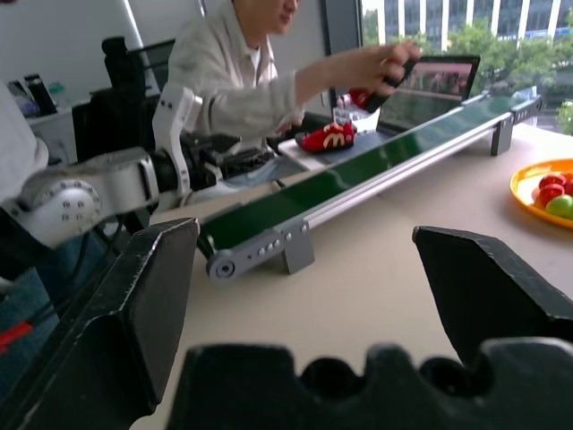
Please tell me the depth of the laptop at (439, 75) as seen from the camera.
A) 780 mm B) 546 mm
A
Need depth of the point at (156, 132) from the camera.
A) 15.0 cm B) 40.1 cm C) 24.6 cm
B
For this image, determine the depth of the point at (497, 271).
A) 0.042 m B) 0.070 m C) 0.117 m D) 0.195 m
B
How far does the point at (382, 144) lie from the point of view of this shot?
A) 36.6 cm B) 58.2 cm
B
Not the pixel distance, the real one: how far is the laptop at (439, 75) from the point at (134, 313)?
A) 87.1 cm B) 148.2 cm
A
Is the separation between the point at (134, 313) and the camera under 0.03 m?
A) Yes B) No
B
